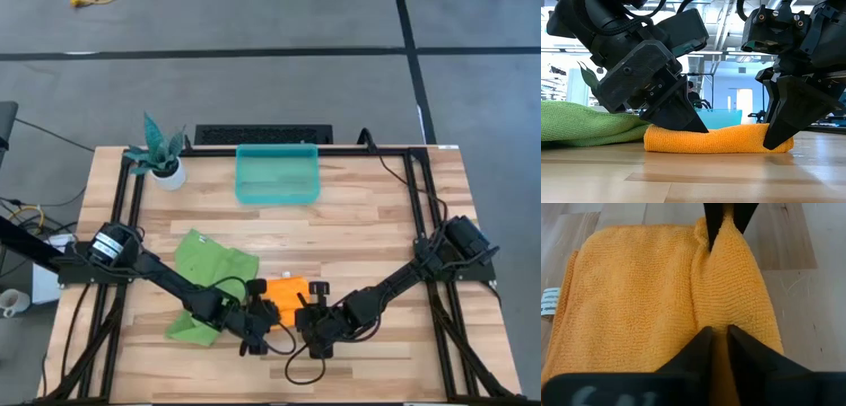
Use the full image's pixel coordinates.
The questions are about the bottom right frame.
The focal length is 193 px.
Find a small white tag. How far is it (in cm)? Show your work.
Position in the image: (549, 303)
Opposite edges: (544, 318), (553, 287)
Size in pixels = sqrt((553 - 544)^2 + (318 - 287)^2) = 32 px
Physical size: about 2.1 cm
Distance = focal length * physical size / size in pixels = 193 * 2.1 / 32 = 12.7 cm
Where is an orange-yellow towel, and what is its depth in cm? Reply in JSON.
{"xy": [640, 293], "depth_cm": 11.9}
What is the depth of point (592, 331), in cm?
11.1
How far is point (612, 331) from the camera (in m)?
0.112
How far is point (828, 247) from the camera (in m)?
0.130
